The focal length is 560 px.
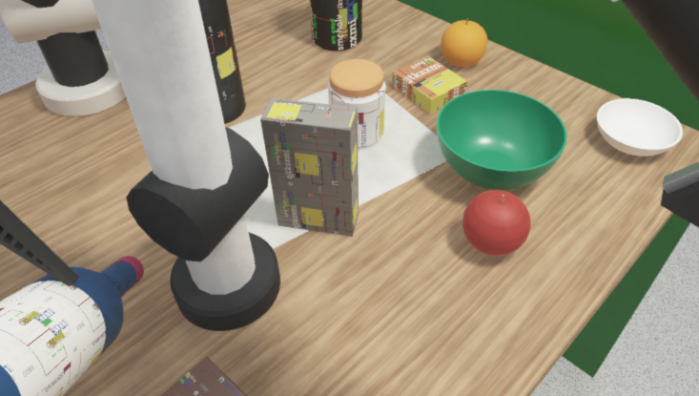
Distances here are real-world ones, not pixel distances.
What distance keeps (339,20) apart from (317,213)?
0.40 metres

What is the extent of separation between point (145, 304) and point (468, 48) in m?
0.59

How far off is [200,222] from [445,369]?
0.905ft

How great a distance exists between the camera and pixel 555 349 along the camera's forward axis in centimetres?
56.3

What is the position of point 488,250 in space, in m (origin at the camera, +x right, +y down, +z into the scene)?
(0.152, 0.057, 0.615)

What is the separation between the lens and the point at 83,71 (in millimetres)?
820

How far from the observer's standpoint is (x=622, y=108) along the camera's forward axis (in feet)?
2.60

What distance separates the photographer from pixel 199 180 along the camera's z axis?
0.46 meters

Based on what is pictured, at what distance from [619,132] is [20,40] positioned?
82.9 cm

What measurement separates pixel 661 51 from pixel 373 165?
20.47 inches

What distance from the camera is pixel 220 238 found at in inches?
19.36

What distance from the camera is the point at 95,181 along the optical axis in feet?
2.44

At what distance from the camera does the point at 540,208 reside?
2.278 feet

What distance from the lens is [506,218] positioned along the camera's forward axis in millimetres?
599

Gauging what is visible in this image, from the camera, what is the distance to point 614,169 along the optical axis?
0.74 metres

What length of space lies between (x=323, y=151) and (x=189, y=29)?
0.742 ft

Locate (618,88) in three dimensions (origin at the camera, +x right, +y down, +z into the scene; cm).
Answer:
(45.9, -18.7, 95.7)

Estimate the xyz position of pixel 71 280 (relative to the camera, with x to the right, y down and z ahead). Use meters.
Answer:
(-0.203, 0.060, 0.413)
